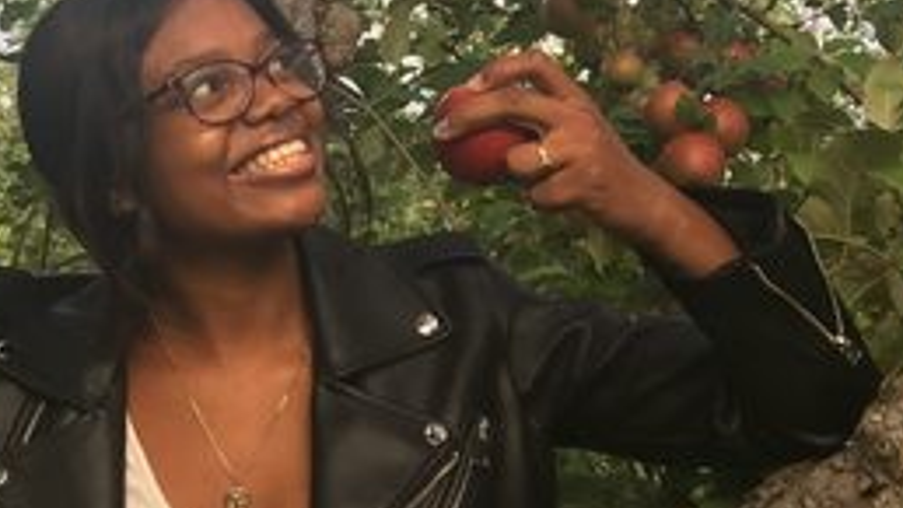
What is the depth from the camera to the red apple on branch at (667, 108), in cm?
256.3
